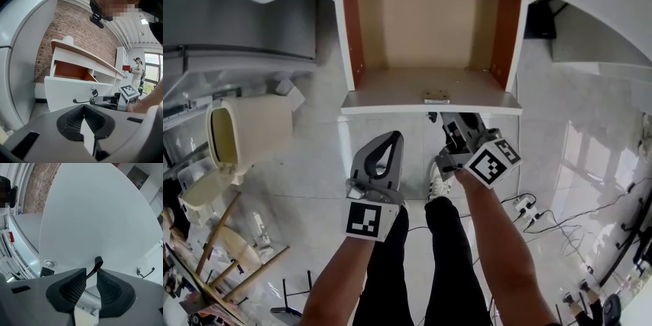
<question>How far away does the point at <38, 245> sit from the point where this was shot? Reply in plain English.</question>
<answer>The point at <38, 245> sits 58.4 cm from the camera.</answer>
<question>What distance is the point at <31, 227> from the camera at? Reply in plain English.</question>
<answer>The z-distance from the camera to the point at <31, 227> is 66.7 cm.</answer>
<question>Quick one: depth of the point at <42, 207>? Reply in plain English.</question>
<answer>The distance between the lens and the point at <42, 207> is 102.1 cm.</answer>
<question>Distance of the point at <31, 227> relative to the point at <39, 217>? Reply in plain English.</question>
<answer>In the real scene, the point at <39, 217> and the point at <31, 227> are separated by 30.8 cm, point to point.</answer>
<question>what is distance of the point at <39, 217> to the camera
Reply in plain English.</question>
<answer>In this image, the depth of the point at <39, 217> is roughly 87.6 cm.</answer>
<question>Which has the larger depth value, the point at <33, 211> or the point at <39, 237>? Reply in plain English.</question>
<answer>For the point at <33, 211> versus the point at <39, 237>, the deeper object is the point at <33, 211>.</answer>
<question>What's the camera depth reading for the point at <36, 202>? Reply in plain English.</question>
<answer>Looking through the camera, the point at <36, 202> is about 105.0 cm away.</answer>
